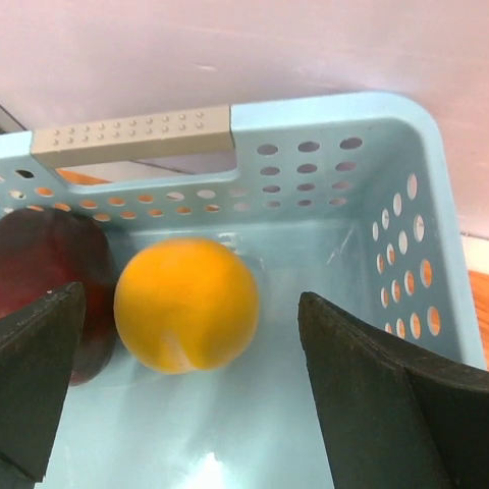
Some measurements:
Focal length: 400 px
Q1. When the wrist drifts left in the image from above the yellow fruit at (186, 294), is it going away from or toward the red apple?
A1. Toward

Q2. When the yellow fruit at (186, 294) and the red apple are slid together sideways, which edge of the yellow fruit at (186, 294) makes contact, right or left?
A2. Left

